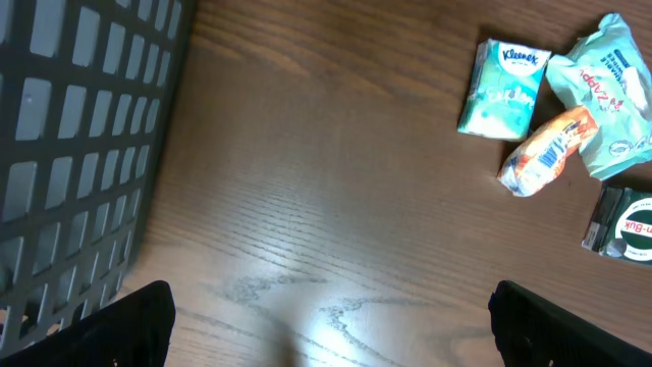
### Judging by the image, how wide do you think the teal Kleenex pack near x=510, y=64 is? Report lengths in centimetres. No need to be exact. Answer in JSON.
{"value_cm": 5}

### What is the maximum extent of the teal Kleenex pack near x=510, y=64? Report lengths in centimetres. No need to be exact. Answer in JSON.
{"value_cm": 7}

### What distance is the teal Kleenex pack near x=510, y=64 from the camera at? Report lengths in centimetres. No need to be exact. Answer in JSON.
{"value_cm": 26}

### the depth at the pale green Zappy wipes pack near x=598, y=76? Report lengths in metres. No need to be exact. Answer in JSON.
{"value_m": 0.25}

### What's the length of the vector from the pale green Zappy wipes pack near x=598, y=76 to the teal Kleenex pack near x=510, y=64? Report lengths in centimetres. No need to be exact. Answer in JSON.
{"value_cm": 7}

